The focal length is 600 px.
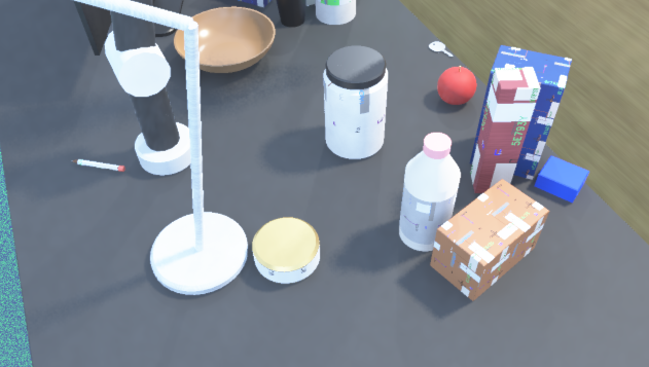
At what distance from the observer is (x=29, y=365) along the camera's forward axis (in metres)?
1.525

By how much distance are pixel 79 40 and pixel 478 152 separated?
0.767 meters

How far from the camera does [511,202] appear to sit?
72.5cm

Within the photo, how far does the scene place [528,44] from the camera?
139.0 cm

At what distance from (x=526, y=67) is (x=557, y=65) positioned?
40mm

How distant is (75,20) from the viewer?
3.818ft

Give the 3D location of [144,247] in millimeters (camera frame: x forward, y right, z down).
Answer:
(791, -241, 86)

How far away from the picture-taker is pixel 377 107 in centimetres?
82.3

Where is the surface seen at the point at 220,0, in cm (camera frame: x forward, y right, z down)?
(119.3, -20.6, -36.3)

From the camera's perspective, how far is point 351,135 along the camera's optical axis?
846 millimetres

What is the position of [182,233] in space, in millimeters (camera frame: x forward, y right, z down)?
(782, -188, 67)

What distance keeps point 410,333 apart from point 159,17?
0.440 m

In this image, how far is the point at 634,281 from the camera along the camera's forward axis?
28.94 inches

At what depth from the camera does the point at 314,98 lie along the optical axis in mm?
985

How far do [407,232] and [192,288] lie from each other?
27.9 cm

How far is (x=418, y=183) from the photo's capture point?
69.2 centimetres
